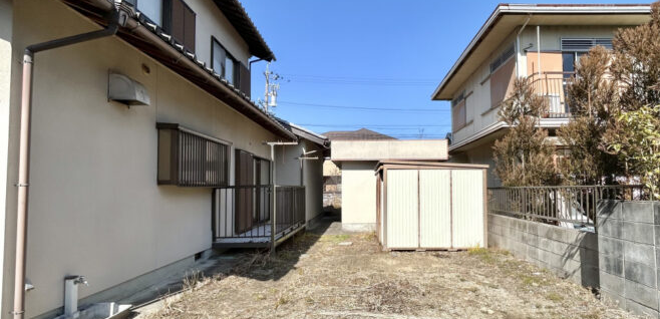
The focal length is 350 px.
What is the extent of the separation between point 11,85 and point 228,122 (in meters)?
4.44

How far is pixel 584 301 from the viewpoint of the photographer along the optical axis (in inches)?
146

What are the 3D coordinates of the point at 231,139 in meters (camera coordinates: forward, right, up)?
(7.65, -2.03, 0.39)

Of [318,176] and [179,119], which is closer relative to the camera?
[179,119]

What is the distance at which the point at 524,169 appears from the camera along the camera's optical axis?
678 centimetres

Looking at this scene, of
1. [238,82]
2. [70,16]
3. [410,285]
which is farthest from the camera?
[238,82]

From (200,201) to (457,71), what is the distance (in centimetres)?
956

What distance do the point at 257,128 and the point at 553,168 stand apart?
22.7 feet

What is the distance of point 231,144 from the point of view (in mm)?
7545

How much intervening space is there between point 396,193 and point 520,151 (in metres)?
2.73

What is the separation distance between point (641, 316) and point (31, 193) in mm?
5703

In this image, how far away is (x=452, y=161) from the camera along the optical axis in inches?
585

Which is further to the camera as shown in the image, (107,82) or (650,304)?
(107,82)

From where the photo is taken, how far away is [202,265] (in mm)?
6116

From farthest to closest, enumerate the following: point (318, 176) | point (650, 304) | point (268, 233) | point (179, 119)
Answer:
point (318, 176) → point (268, 233) → point (179, 119) → point (650, 304)

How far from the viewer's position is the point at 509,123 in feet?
24.4

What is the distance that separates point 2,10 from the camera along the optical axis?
3.14 metres

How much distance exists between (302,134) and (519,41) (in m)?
6.37

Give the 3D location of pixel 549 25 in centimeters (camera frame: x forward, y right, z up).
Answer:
(838, 550, 334)

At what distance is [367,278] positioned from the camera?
5.06m

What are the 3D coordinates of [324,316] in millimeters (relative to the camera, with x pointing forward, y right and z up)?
(3558, -42, -1616)

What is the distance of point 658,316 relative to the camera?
2884 millimetres

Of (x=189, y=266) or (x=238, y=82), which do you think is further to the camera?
(x=238, y=82)
